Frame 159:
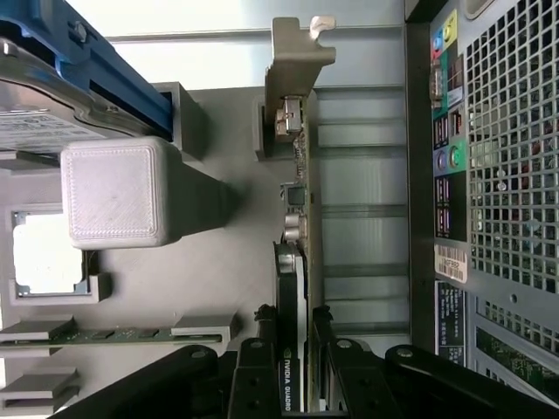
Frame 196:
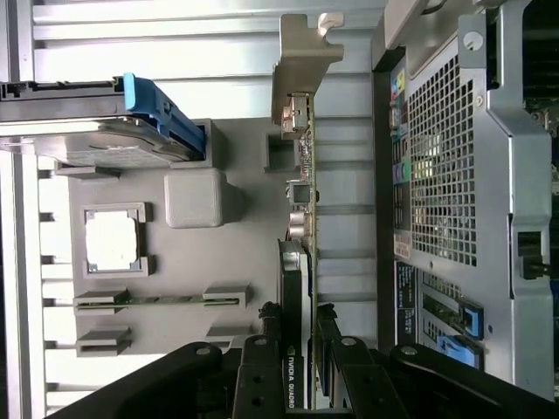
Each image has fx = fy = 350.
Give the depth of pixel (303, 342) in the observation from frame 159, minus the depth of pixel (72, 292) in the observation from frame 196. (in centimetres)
-18.1cm
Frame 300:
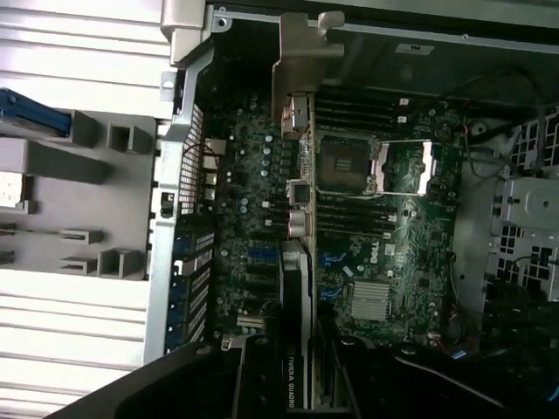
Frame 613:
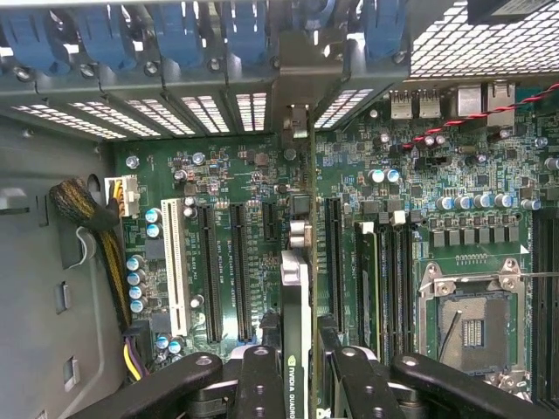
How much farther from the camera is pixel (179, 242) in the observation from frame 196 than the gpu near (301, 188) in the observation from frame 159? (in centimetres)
15.4cm
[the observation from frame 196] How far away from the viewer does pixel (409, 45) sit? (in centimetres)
Approx. 24.8cm
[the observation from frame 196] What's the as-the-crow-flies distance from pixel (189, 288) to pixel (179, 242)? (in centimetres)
Approx. 4.3cm
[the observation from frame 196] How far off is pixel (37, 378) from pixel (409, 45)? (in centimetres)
Approx. 43.5cm
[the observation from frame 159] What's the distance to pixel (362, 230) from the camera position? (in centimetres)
Approx. 23.3cm
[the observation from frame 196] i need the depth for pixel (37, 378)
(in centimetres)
Approx. 32.4cm
